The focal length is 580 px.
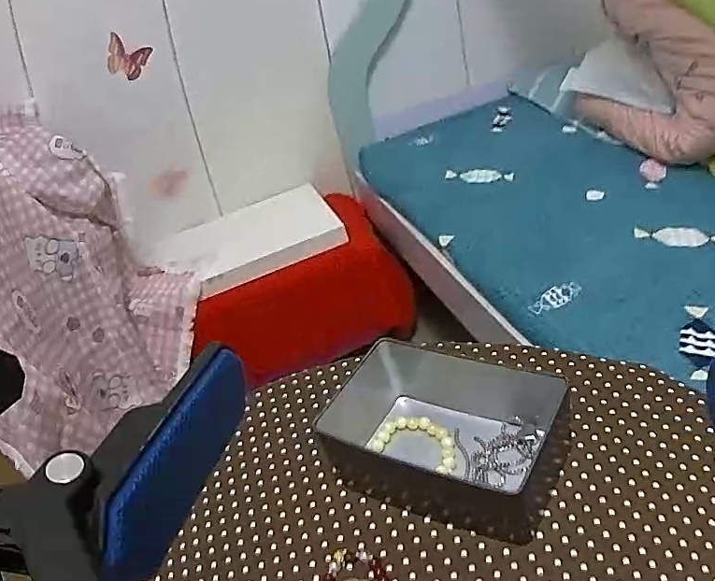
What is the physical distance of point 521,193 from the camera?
48.09 inches

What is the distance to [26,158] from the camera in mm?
1061

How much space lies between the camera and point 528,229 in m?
1.114

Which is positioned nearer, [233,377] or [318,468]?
[233,377]

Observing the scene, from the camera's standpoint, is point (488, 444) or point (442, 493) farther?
point (488, 444)

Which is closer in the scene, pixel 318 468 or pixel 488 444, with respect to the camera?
pixel 488 444

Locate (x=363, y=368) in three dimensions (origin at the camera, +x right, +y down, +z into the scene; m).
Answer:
(0.003, 0.056, 0.413)

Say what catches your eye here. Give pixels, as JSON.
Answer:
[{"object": "pale bead bracelet", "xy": [421, 439]}, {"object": "silver chain", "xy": [505, 453]}]

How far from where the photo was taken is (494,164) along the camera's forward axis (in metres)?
1.352

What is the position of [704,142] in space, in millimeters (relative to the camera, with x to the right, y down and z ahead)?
(740, -303, 1047)

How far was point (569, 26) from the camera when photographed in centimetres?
160.5

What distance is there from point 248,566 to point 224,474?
0.090 meters

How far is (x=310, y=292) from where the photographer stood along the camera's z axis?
54.14 inches

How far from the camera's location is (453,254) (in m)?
1.132

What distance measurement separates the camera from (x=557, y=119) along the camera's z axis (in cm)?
147.5

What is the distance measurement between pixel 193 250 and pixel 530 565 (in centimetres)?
127.0

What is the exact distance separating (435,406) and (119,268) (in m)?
1.010

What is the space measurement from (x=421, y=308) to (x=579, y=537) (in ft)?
4.445
